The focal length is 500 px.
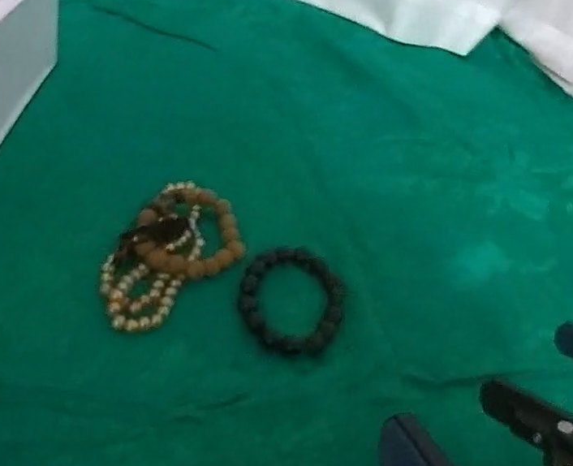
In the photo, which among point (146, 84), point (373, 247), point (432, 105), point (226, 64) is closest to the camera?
point (373, 247)

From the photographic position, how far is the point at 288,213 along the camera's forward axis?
0.343 m

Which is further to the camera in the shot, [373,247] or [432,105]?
[432,105]

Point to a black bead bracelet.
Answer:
(292, 303)

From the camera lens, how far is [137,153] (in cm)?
34.4

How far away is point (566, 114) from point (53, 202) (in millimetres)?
759

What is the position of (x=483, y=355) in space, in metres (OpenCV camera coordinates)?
(0.133, 0.077, 0.306)

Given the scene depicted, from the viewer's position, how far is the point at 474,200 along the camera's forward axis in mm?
430

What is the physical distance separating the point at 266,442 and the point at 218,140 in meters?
0.237

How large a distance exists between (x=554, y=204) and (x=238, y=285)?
0.386 metres

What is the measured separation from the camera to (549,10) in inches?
32.37

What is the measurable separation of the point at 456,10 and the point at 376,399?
2.062 ft

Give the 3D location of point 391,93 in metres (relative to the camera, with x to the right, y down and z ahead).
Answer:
(0.117, -0.149, 0.521)

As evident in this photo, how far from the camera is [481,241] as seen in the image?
0.391 meters

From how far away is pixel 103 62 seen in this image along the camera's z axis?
42.2 centimetres

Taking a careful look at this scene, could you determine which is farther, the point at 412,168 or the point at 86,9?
the point at 86,9

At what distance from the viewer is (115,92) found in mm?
392

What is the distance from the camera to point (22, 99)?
338 mm
